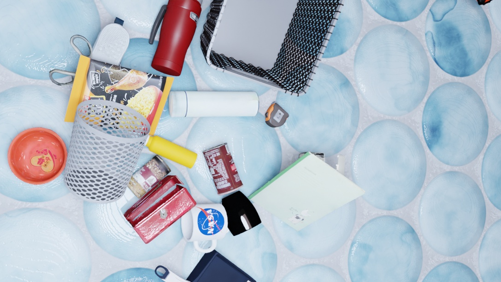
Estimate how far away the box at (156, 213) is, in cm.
102.0
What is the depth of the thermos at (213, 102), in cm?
108.9
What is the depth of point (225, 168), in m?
1.058
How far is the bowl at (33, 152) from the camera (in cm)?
97.3
